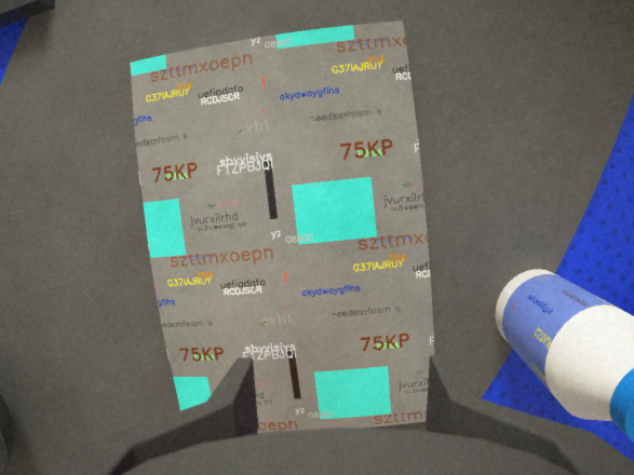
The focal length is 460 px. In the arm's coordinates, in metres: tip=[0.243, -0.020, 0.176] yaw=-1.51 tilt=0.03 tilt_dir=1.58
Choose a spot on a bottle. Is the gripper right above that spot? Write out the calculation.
Bottle: at (590, 354)
Spot straight below the gripper: (347, 283)
Gap right in the image ≈ 0.103 m
Gap up in the image ≈ -0.011 m
Image right, in the arm's axes = (cos(yaw), sin(yaw)) = (cos(-1.51), sin(-1.51)) = (0.061, -0.998)
Image up, in the arm's axes = (-sin(yaw), cos(yaw)) = (0.998, 0.061)
Move = gap right · image right + gap up · image up = 0.103 · (0.061, -0.998) + (-0.011) · (0.998, 0.061) = (-0.005, -0.103) m
Target = tip + move = (0.243, -0.020) + (-0.005, -0.103) = (0.238, -0.123) m
Length of the move = √((-0.005)² + (-0.103)²) = 0.103 m
Lined up (within 0.02 m)? 0.103 ≥ 0.02, so no
